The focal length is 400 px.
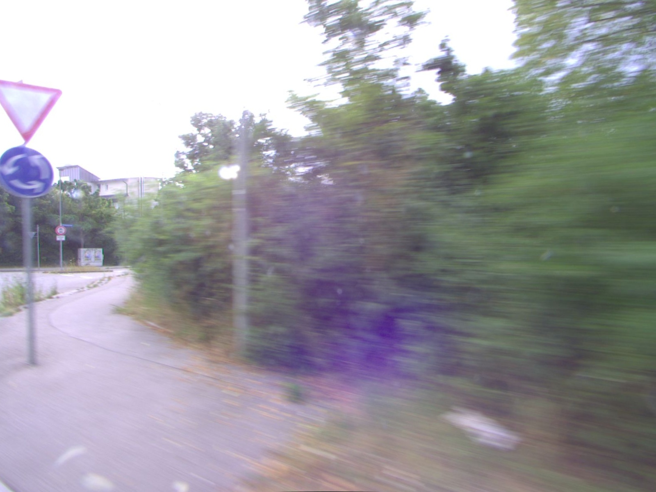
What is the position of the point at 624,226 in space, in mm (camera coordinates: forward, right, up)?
(2451, 1799, 113)

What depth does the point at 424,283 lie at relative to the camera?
14.3ft

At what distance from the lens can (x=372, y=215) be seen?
444 cm

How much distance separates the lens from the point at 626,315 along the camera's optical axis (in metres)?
2.32

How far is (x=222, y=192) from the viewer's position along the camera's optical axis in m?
5.65

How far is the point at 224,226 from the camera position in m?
5.18

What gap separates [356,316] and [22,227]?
139 ft

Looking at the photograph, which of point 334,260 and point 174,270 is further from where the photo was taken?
point 174,270

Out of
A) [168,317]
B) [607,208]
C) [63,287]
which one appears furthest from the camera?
[63,287]

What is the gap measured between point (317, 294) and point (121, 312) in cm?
553

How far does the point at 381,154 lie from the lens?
18.2 ft

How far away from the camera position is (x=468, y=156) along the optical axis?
622cm

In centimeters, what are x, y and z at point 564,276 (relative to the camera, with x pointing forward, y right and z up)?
(231, 136, -17)

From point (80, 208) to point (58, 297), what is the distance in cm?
2847

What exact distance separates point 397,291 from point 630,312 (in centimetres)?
219

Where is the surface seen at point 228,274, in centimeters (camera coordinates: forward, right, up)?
(586, -145, -39)

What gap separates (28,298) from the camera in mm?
10813

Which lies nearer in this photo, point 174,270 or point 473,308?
point 473,308

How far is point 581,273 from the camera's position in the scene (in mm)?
2196

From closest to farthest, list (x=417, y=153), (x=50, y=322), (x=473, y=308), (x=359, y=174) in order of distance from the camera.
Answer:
(x=473, y=308), (x=359, y=174), (x=417, y=153), (x=50, y=322)

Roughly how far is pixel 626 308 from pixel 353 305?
2689 mm

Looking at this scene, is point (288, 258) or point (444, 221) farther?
point (288, 258)

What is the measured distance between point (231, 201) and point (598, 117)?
180 inches
